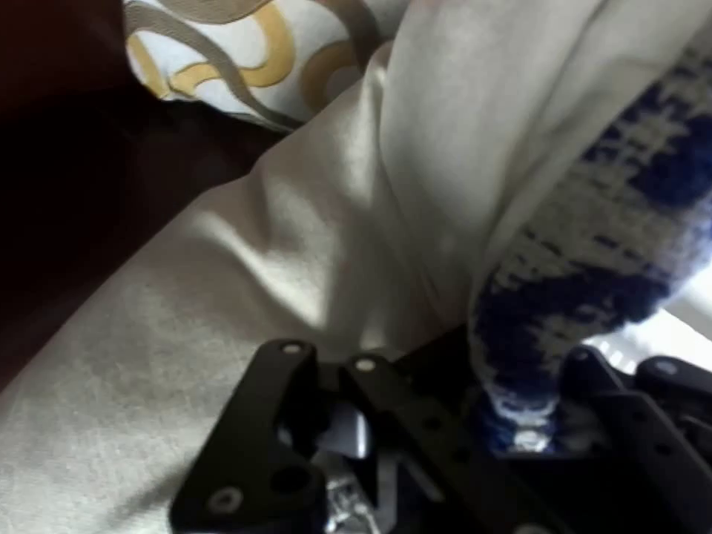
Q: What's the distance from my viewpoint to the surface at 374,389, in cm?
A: 11.2 cm or so.
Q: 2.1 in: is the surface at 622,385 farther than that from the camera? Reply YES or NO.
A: YES.
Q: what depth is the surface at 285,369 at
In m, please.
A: Maybe 0.117 m.
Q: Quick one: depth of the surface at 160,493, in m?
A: I'd estimate 0.154 m.
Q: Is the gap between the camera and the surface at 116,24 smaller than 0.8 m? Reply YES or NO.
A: YES.
